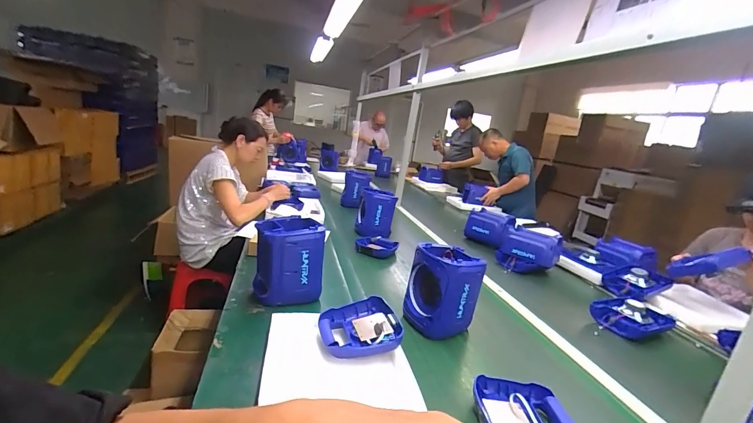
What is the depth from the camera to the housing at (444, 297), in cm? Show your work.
Edge pixels: (454, 246), (430, 339)
Actual size across the line of sight: about 26.6 cm
Size in pixels = sqrt((454 - 430)^2 + (339 - 246)^2) = 96 px
Focal length: about 350 px
Depth = focal length * actual size / size in pixels = 350 * 26.6 / 96 = 97.0 cm
